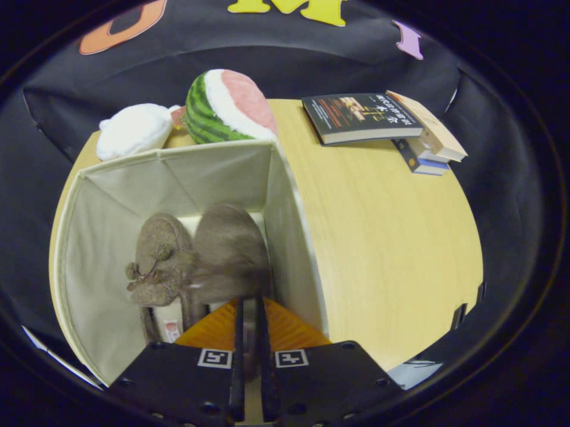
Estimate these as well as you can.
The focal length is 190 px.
Query: Compute the depth of the plush watermelon slice at [228, 107] in camera coordinates. In centimeters, please. Digits only.
Result: 22.4
Query: Compute the depth of the white plush toy at [133, 130] in camera coordinates. In centimeters, please. Digits only.
Result: 22.4
Query: Compute the depth of the wooden table at [383, 249] in camera coordinates. In centimeters, please. Digits only.
Result: 29.4
Query: Compute the depth of the open storage box at [110, 237] in camera coordinates. In centimeters, please. Digits only.
Result: 15.2
Query: Compute the depth of the surface at [233, 98] in camera coordinates. In centimeters, please. Digits only.
Result: 22.7
Query: Compute the depth of the surface at [365, 216] in camera coordinates. In centimeters, please. Digits only.
Result: 32.0
Query: What's the distance from my viewpoint to the surface at [178, 207] in centimeters? Digits only.
Result: 21.8
Query: Compare the depth of the surface at [338, 175] and the surface at [250, 171]; which is closer to the camera?
Result: surface at [250, 171]
